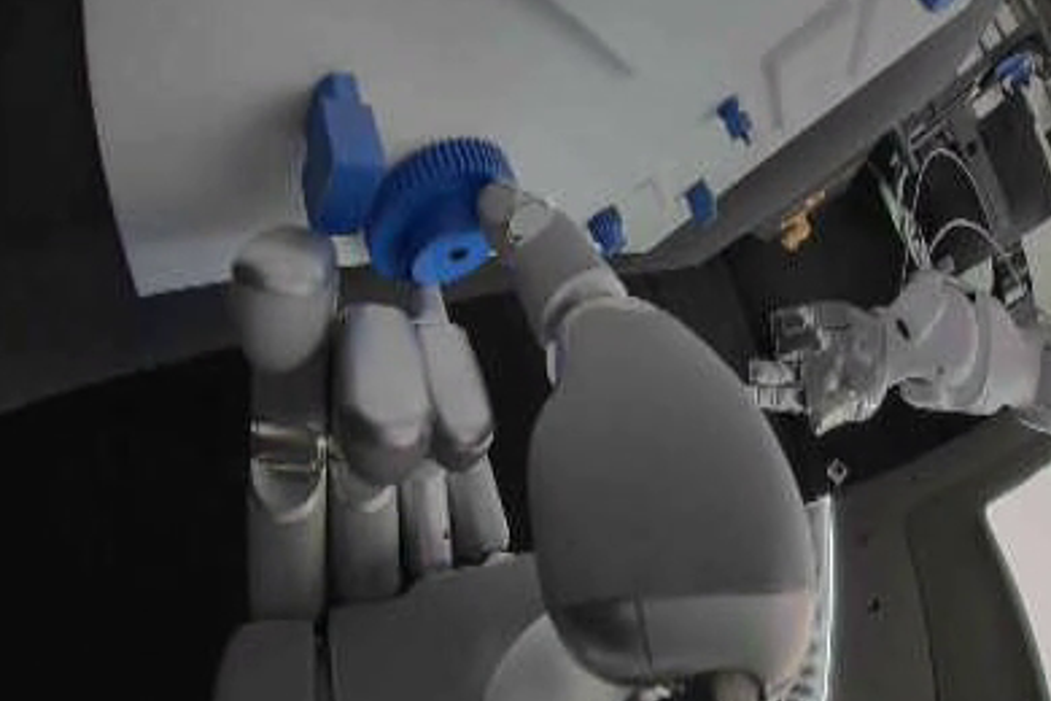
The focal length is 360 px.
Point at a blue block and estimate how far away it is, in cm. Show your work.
Pixel: (346, 149)
Endpoints: (343, 74), (343, 233)
Apparent size = 233 - 74 = 159 px
Physical size: about 3.1 cm
Distance from the camera = focal length * physical size / apparent size = 360 * 3.1 / 159 = 7.0 cm
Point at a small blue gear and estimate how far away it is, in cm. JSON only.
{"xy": [421, 227], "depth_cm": 12.1}
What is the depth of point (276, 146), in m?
0.080
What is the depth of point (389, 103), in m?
0.088
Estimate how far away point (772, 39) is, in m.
0.118
